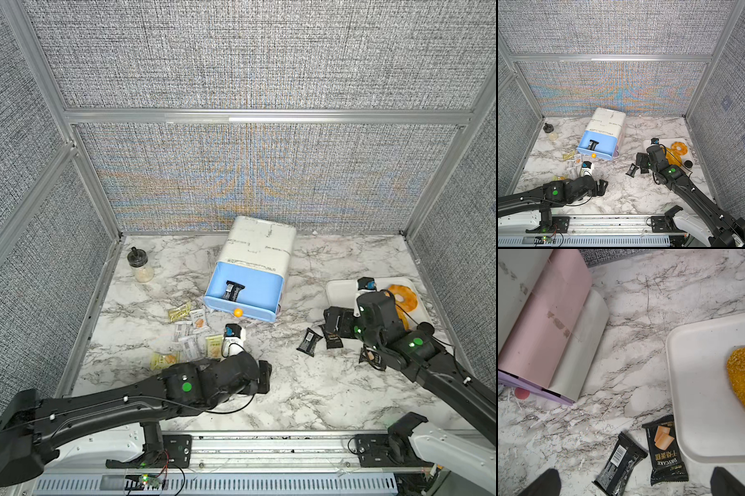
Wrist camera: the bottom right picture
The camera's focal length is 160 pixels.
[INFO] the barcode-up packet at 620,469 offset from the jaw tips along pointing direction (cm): 10.3
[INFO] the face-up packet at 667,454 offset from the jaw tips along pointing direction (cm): 10.8
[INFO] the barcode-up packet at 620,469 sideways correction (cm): left 2.3
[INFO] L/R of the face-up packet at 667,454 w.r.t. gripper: right
